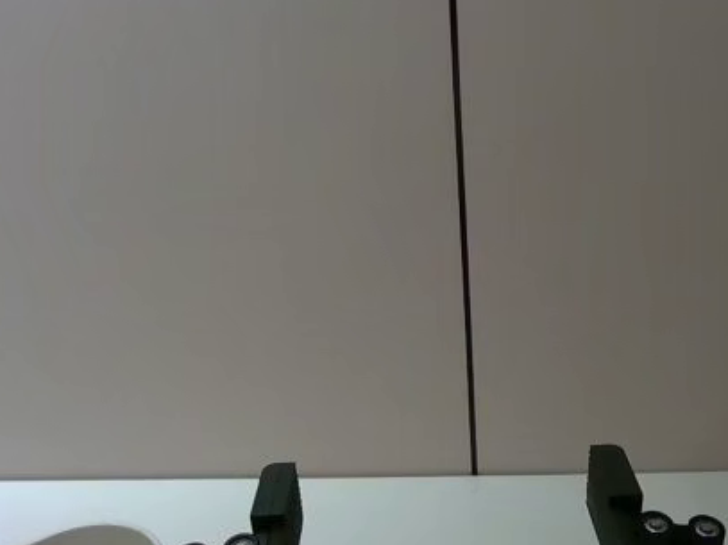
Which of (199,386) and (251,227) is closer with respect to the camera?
(251,227)

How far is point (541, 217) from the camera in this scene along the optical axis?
437 mm

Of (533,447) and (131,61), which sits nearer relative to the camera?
(131,61)

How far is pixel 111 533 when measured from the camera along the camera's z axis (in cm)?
34.3

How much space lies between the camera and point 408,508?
1.648 feet

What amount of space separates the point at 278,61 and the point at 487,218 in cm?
16.1

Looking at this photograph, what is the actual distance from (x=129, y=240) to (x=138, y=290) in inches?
1.47

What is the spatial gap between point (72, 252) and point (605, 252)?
0.36 meters

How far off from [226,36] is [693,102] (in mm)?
279

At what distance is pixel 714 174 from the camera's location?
40.7 centimetres

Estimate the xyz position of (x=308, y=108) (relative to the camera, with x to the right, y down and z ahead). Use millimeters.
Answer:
(-33, -101, 438)

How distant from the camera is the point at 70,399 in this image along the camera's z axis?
55.8cm

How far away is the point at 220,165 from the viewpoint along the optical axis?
18.20 inches

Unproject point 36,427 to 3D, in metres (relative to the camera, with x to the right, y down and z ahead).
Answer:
(-0.255, 0.122, 0.574)

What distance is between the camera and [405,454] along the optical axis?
525 mm

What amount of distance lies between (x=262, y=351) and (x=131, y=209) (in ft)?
0.43

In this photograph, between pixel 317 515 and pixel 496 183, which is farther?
pixel 317 515

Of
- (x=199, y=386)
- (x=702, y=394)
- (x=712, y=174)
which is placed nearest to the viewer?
(x=712, y=174)

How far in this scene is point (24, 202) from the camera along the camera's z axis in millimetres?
498

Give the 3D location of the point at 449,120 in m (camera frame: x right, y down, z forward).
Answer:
(0.053, -0.093, 0.425)

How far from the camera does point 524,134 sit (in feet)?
1.38

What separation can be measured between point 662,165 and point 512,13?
12.8cm

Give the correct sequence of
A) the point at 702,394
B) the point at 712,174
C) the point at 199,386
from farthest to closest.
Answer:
the point at 199,386
the point at 702,394
the point at 712,174
